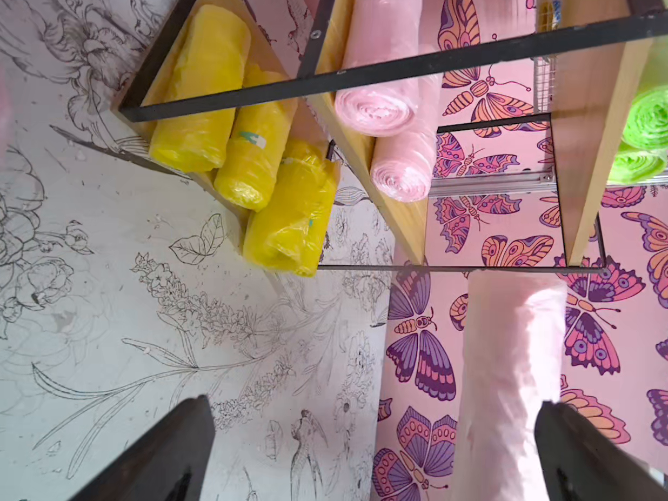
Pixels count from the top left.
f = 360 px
<question>which way to nudge the arm for the yellow roll at (187,146), left or right</question>
<answer>Left.</answer>
<question>The pink roll at (374,109), left or right of the fingertips, and how much?</question>
<answer>2 mm to the left.</answer>
<question>Along the approach direction, how far must the gripper still advance to reach the yellow roll at (187,146)?</question>
<answer>206 mm.</answer>
